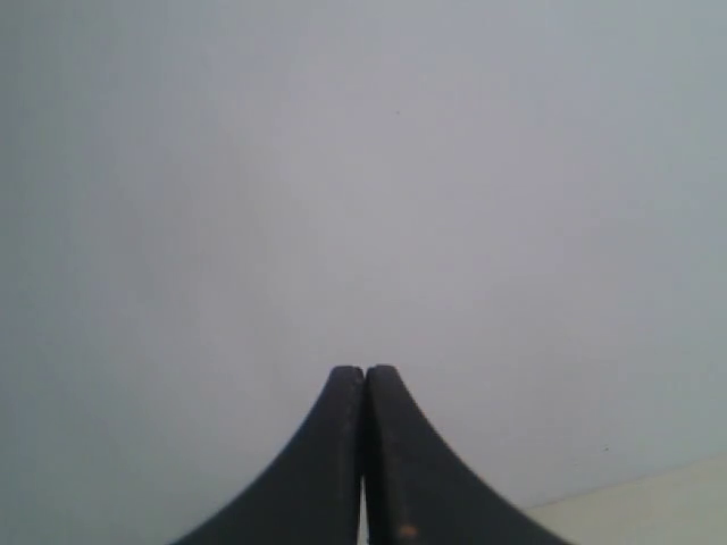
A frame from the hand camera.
Prompt: Depth of the spot at (x=411, y=144) from the viewer?
a) 91.6cm b) 148.5cm c) 56.5cm
Response: c) 56.5cm

Prompt: Checking: how far is the spot at (x=535, y=242) from my camera right now?
a) 13.9cm b) 117.5cm c) 57.7cm d) 28.3cm
Response: c) 57.7cm

Prompt: how far the spot at (x=535, y=242) from the plain wall seen at (x=341, y=169)
a) 10.7cm b) 42.5cm c) 21.3cm d) 5.4cm
Response: c) 21.3cm

Prompt: The plain wall seen at (x=341, y=169) is how far from the camera?
a) 37.8cm b) 24.8cm c) 57.6cm
Response: c) 57.6cm

Prompt: Range to the spot at (x=528, y=125)?
a) 29.1cm b) 54.7cm c) 15.5cm d) 102.8cm
Response: b) 54.7cm

